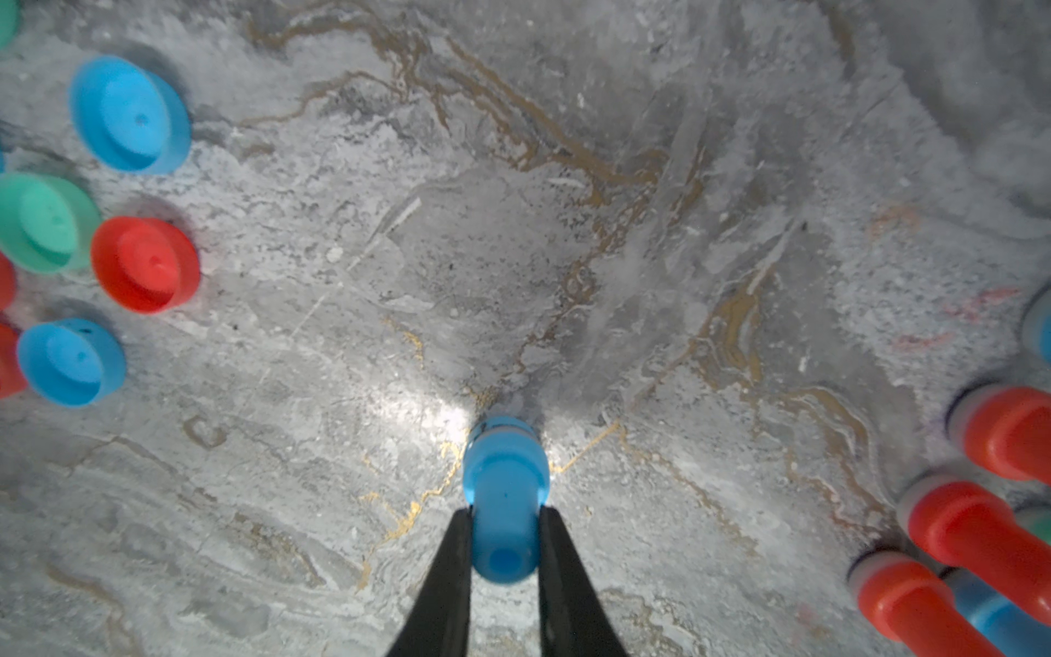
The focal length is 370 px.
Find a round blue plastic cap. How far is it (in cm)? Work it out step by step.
Position in the image: (505, 459)
Endpoints: (506, 417), (506, 583)
Size in the image = 583 - 417 = 166 px
Physical size ≈ 4.2 cm
Distance from the camera = focal length · physical size / size in the image = 370 · 4.2 / 166 = 9.4 cm
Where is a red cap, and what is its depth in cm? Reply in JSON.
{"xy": [144, 256], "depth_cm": 11.1}
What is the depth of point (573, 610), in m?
0.06
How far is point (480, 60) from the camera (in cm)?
9.8
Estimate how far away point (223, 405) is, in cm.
12.4
